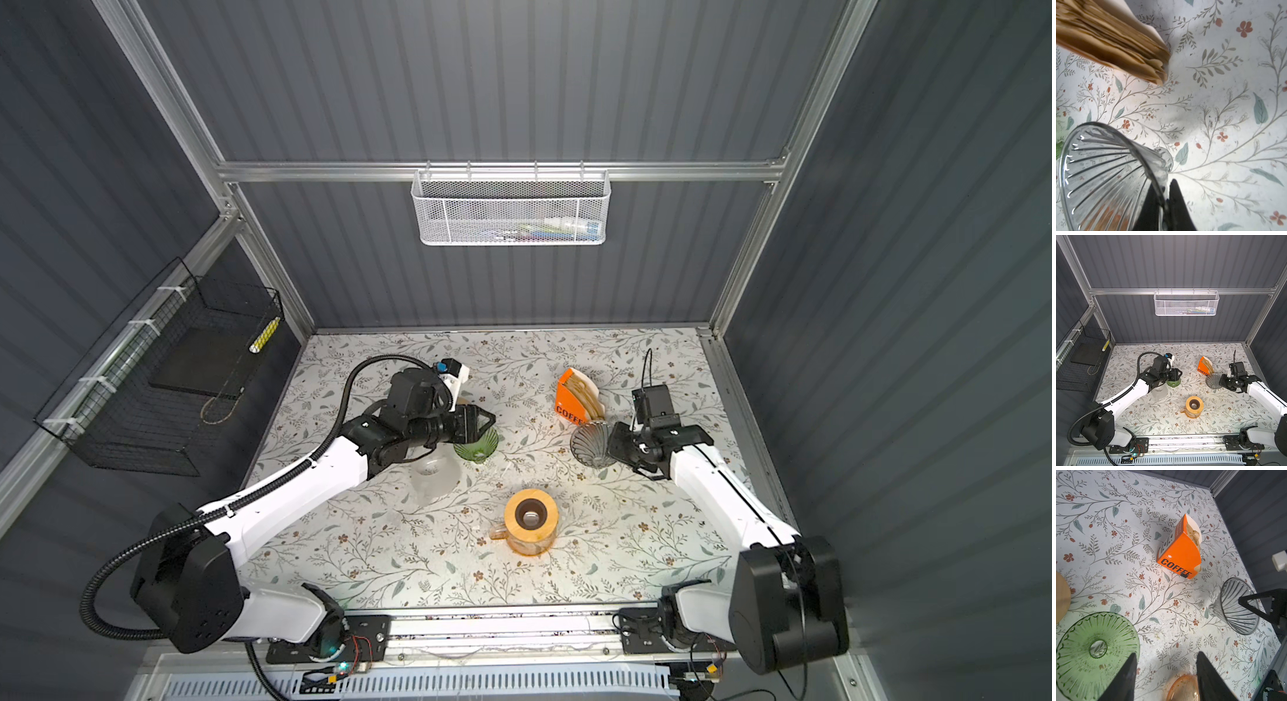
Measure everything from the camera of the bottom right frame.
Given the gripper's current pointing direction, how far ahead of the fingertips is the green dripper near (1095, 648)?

95 mm.

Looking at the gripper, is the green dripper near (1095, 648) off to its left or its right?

Left.

